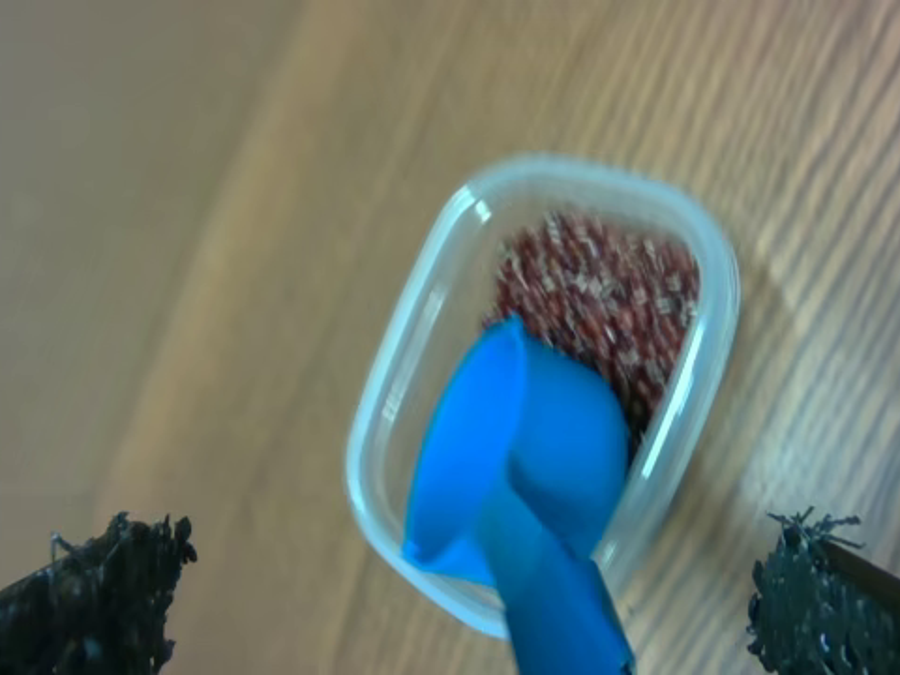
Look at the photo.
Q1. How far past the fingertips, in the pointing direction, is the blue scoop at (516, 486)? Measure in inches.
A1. 2.5 inches.

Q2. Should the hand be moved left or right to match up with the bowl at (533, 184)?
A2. Right.

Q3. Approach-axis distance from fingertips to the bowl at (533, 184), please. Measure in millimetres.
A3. 158 millimetres.

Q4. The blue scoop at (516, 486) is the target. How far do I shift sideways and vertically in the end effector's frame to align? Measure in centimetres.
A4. Right 1.1 centimetres; down 3.6 centimetres.

